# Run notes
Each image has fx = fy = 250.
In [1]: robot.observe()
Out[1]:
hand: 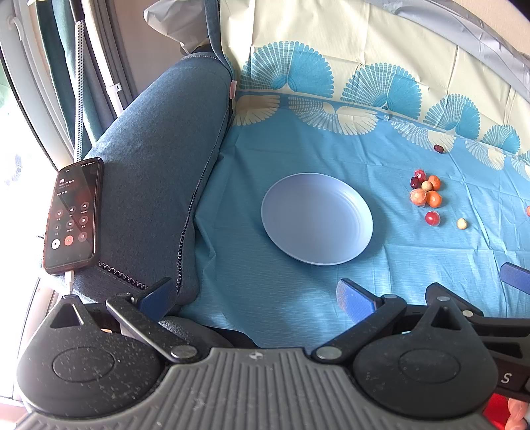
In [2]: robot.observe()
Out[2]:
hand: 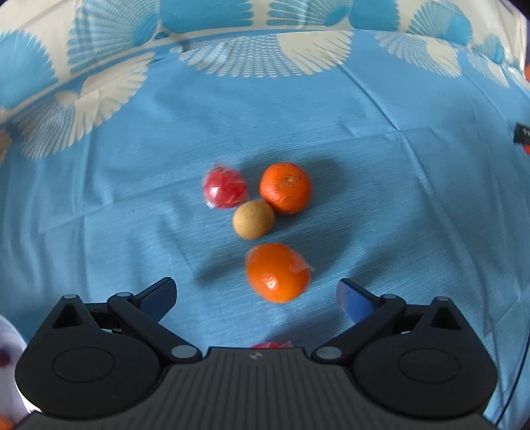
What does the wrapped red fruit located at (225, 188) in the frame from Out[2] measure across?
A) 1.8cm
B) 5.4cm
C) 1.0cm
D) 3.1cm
D)
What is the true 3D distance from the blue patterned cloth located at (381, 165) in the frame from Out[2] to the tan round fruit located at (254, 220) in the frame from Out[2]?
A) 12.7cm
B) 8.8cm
A)
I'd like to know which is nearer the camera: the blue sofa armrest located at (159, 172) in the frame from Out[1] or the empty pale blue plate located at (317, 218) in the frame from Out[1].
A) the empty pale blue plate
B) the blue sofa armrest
B)
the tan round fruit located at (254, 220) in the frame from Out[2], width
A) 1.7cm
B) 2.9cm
B)
